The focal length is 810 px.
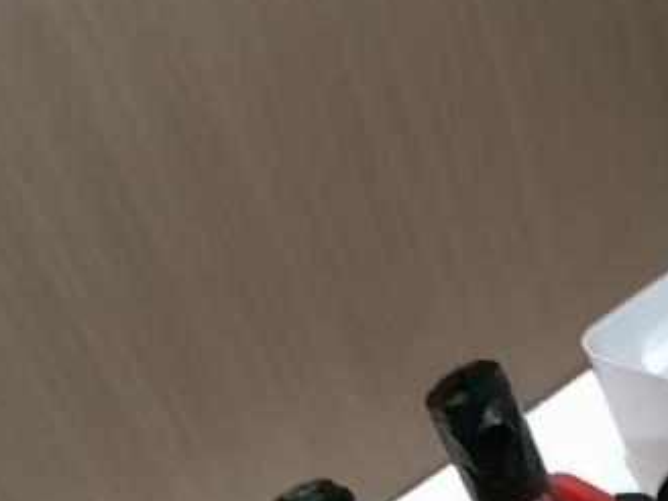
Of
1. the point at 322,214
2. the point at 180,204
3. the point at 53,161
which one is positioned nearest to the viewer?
the point at 53,161

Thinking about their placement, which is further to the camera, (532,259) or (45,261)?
(532,259)

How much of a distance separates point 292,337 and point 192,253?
0.091 meters

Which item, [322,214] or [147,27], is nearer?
[147,27]

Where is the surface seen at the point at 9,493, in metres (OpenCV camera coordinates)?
(-0.192, 0.145, 0.494)

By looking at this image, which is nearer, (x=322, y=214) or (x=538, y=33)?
(x=322, y=214)

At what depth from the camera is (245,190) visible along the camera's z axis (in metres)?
0.534

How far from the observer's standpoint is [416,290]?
0.596 metres

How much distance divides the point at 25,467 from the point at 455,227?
330mm

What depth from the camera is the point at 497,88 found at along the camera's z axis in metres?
0.602

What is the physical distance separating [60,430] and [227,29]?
10.55 inches

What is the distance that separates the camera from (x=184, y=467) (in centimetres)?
53.8

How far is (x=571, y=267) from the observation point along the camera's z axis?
2.147ft

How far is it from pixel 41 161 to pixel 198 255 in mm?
107

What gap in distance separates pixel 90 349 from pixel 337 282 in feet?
0.550

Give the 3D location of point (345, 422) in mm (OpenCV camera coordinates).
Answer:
(9, 125, 584)

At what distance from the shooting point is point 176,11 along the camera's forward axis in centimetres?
50.4

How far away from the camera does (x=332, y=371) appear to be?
0.576m

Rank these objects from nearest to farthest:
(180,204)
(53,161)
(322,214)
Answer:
(53,161), (180,204), (322,214)

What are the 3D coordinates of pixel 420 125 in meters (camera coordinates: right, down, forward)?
(0.063, -0.090, 0.580)

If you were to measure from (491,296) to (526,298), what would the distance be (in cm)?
3.5

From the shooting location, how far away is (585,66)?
2.073ft

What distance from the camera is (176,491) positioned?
21.13 inches
